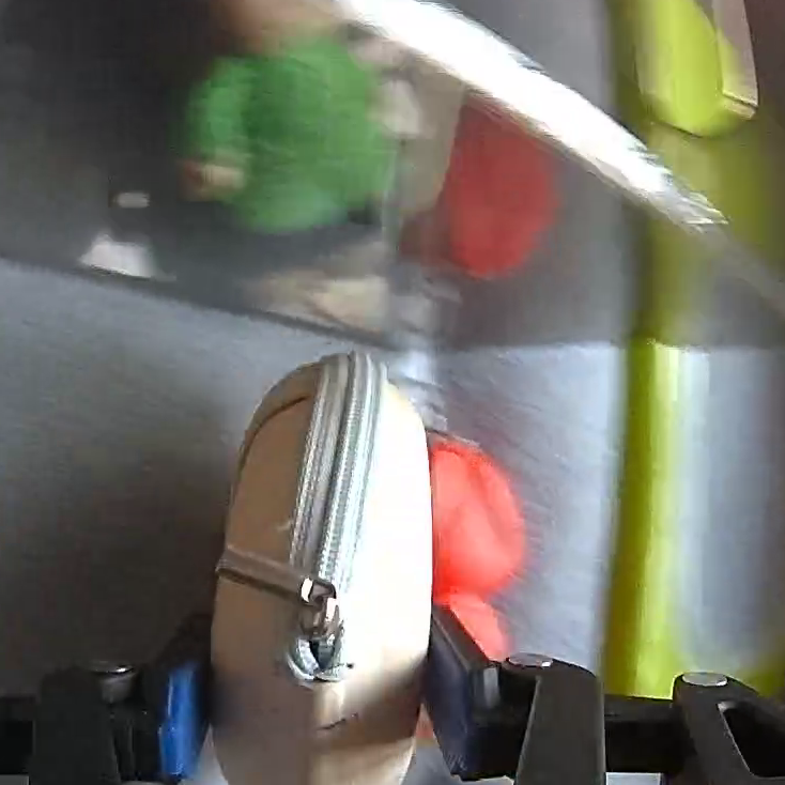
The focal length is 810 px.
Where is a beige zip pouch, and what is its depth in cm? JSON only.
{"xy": [323, 563], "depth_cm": 10.9}
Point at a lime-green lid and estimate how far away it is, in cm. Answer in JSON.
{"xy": [677, 478], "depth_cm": 25.8}
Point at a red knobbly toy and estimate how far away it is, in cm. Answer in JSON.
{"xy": [475, 532], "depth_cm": 19.6}
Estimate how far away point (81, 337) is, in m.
0.168
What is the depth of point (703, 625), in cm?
27.9
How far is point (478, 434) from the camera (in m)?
0.234
